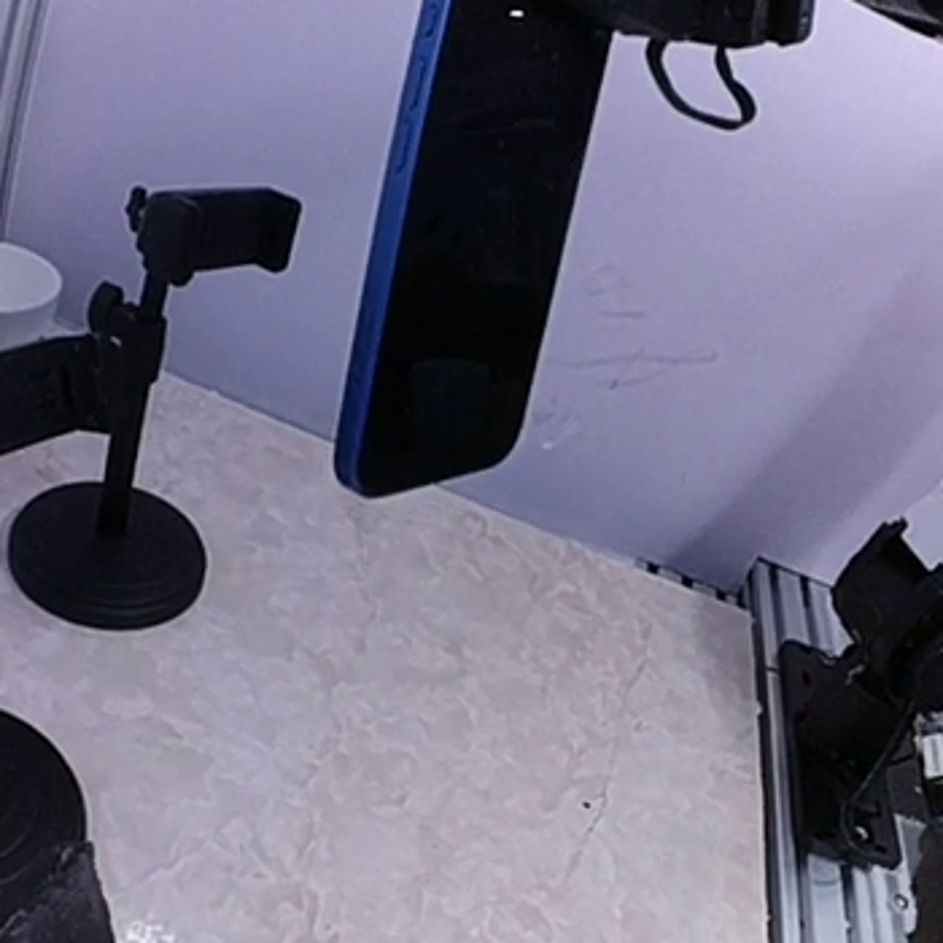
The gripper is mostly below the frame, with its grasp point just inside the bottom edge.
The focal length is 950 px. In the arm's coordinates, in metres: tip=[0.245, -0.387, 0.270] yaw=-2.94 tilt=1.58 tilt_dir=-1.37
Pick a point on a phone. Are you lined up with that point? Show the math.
Phone: at (507, 66)
Going straight down, the gripper lands: below the image
Gap right in the image ≈ -0.021 m
Gap up in the image ≈ 0.161 m
Image right, in the arm's axes = (cos(yaw), sin(yaw)) = (cos(-2.94), sin(-2.94)) = (-0.980, -0.200)
Image up, in the arm's axes = (-sin(yaw), cos(yaw)) = (0.200, -0.980)
Move = gap right × image right + gap up × image up = -0.021 × (-0.980, -0.200) + 0.161 × (0.200, -0.980) = (0.053, -0.154) m
Target = tip + move = (0.245, -0.387) + (0.053, -0.154) = (0.298, -0.541) m
Length of the move = √(0.053² + (-0.154)²) = 0.163 m
Lined up (within 0.02 m)? 0.163 ≥ 0.02, so no
